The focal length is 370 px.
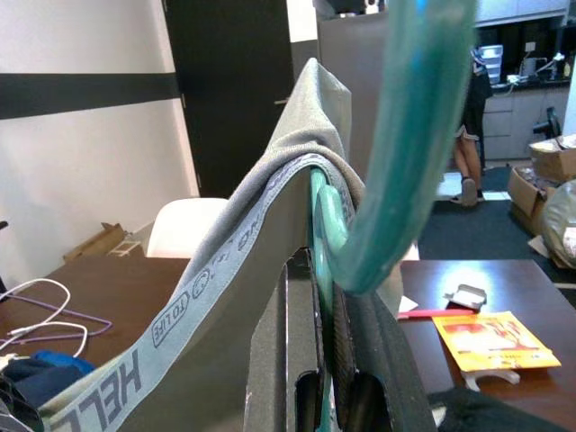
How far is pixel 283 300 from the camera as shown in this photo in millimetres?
81

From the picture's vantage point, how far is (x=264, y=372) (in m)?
0.068

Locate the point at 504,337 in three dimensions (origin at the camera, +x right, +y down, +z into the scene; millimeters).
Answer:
(316, 190, 522)

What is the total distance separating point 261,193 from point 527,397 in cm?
48.5

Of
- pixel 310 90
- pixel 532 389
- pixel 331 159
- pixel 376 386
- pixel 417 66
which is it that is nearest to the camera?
pixel 417 66

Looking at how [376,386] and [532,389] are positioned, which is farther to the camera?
[532,389]

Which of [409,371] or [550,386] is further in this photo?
[550,386]

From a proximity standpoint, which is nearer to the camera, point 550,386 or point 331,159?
point 331,159

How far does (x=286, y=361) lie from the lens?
68mm

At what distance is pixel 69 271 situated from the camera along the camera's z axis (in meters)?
0.926

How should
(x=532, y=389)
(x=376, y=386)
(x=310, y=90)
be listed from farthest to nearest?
(x=532, y=389), (x=310, y=90), (x=376, y=386)

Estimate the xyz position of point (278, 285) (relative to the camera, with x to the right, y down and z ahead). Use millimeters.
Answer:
(-2, 18, 85)

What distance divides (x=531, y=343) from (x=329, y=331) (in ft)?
1.837

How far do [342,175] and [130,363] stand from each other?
11.8 cm

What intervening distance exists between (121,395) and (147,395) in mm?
21

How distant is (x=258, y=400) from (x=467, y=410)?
46.6cm

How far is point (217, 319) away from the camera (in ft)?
0.420

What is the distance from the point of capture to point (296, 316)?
7.6 cm

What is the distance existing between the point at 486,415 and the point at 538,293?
0.314 metres

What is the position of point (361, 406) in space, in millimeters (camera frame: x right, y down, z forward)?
(14, 37, 67)

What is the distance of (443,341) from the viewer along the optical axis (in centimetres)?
54.2

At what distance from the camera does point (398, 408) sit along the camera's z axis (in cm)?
6.2

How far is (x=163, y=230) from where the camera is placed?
102.3 cm
